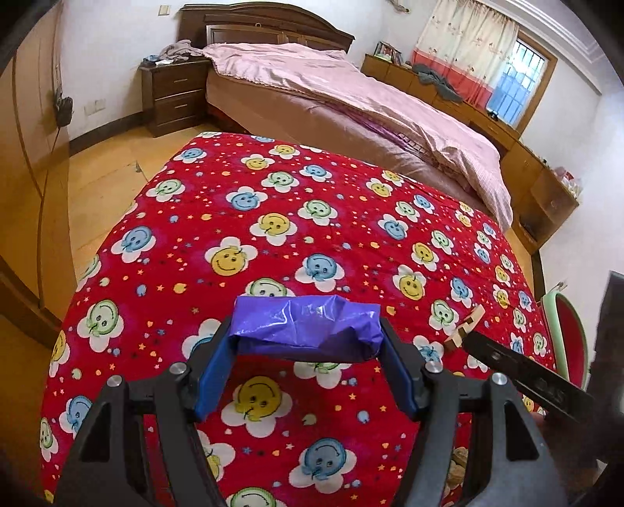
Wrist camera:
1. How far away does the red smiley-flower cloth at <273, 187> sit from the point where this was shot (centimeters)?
24.9
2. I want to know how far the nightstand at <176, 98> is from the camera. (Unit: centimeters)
112.5
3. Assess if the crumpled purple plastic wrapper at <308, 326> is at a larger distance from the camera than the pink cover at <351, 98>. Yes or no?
No
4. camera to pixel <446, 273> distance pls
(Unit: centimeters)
23.2
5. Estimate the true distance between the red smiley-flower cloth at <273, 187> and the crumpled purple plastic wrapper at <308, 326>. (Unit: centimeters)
18.4
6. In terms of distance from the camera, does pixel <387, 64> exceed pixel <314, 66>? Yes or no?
Yes
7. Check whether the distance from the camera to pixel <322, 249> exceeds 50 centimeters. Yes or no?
No
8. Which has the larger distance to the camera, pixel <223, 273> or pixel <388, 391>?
pixel <223, 273>
